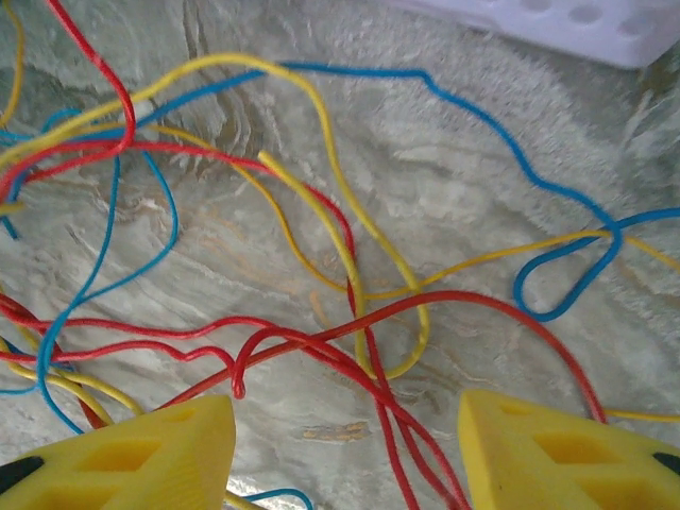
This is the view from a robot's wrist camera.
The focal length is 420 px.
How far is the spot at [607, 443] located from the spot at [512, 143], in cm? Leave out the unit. 11.0
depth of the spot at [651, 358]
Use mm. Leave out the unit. 133
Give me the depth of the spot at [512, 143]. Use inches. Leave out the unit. 5.9
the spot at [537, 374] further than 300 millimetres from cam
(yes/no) No
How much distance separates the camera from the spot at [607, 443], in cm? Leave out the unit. 6.6
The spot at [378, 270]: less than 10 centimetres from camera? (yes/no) No
